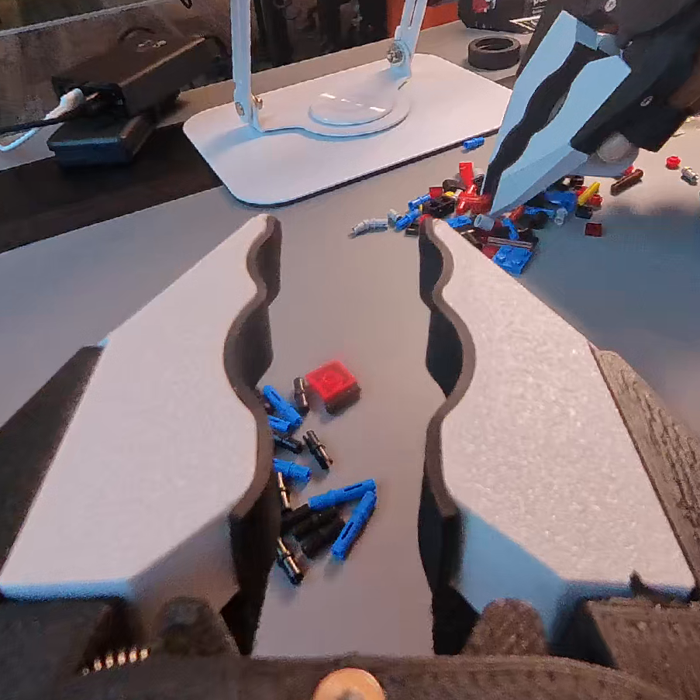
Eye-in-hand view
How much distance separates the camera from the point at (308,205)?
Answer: I'd estimate 37.0 centimeters.
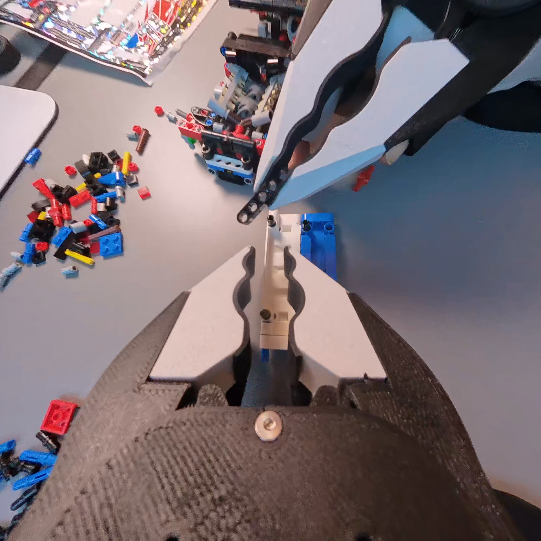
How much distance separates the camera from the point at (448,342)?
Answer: I'd estimate 14.6 centimeters.
